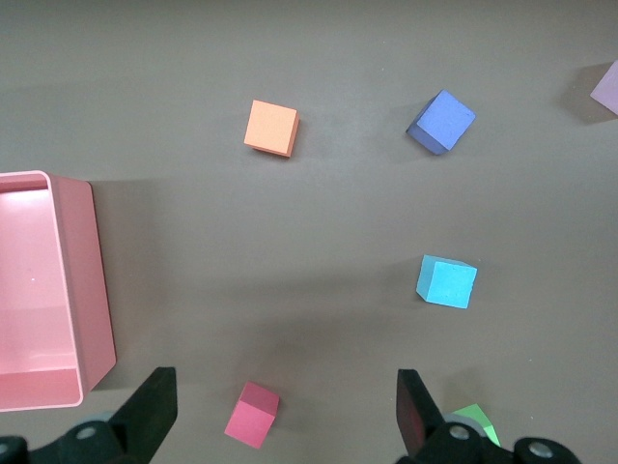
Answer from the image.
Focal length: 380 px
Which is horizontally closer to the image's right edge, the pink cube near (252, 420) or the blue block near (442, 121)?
the blue block
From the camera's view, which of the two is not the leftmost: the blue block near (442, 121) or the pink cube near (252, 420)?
the blue block
